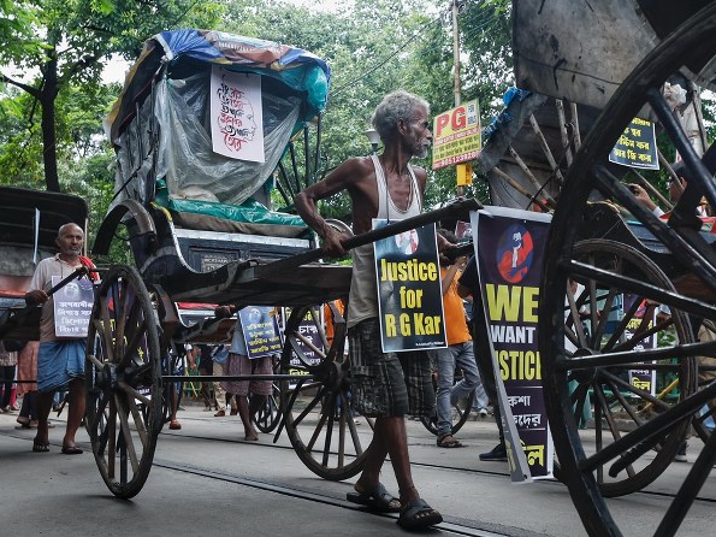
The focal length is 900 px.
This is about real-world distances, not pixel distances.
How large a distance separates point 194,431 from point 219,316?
3.59 metres

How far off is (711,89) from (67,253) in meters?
6.04

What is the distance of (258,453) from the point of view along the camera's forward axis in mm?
7999

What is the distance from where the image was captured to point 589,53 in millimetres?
3309

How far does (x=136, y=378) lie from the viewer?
5.45m

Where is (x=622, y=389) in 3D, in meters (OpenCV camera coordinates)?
(1.68, 0.77, 5.73)

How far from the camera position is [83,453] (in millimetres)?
7877

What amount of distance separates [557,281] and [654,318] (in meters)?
3.86

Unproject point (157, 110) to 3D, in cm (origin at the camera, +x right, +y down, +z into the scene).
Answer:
(-189, -149, 848)

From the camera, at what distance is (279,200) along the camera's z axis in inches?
1086

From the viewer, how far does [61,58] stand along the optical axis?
806 inches

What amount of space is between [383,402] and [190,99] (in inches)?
214

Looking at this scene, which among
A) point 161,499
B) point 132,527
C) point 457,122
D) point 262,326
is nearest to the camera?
point 132,527

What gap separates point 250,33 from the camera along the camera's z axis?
2865 centimetres

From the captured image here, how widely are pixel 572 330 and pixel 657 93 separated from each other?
10.9 feet

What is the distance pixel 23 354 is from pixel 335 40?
21.0m

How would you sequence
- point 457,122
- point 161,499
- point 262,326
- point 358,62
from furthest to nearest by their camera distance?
point 358,62 → point 457,122 → point 262,326 → point 161,499

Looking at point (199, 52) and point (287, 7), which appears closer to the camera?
point (199, 52)

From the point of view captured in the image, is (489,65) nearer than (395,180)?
No

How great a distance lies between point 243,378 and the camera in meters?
5.82

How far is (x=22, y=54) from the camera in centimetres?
972

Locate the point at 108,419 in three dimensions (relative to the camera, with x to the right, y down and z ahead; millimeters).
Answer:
(-1535, 930, 5546)

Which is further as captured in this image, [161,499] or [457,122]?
[457,122]
